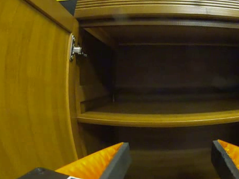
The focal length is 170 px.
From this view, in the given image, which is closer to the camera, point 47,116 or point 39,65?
point 39,65

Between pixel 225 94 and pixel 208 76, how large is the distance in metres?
0.110

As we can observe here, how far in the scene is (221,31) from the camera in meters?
0.310

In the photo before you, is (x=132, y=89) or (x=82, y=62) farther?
(x=132, y=89)

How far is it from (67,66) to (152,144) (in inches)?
21.52

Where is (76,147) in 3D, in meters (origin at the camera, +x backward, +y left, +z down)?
(-0.333, 0.099, 0.140)

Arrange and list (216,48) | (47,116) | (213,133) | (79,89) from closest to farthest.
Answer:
(47,116) → (79,89) → (216,48) → (213,133)

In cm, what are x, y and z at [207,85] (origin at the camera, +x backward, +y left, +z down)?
(-59.7, -34.5, -0.9)

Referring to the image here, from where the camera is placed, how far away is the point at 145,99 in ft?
2.205

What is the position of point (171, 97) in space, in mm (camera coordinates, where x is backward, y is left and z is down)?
(-643, -206, 41)

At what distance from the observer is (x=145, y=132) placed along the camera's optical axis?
69.0 cm

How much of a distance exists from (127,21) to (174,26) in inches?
4.00

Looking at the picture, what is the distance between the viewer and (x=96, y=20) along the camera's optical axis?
1.085 ft

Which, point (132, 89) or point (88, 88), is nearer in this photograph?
point (88, 88)

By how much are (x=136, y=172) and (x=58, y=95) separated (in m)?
0.433

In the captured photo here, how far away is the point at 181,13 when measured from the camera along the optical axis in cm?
27.7

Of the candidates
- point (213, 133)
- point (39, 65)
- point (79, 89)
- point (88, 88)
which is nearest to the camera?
point (39, 65)

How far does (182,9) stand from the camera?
0.276 meters

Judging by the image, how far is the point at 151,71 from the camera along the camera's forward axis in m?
0.655

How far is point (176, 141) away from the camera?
0.662m

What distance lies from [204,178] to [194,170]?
0.069 meters

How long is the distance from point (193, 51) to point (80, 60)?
45.3 centimetres

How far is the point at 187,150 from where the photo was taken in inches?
25.56
